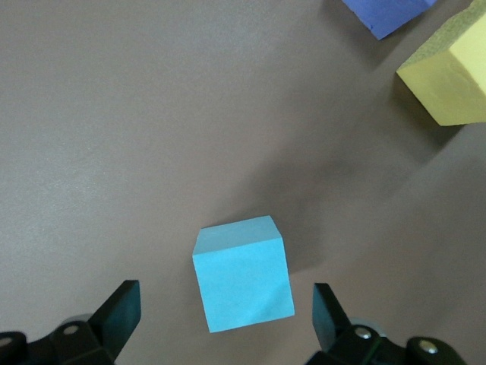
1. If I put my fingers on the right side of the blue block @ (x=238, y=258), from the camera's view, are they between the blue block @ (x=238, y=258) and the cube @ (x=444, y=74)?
yes
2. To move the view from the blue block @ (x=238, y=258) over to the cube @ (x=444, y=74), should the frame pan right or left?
right
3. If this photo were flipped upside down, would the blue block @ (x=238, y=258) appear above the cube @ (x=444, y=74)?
yes
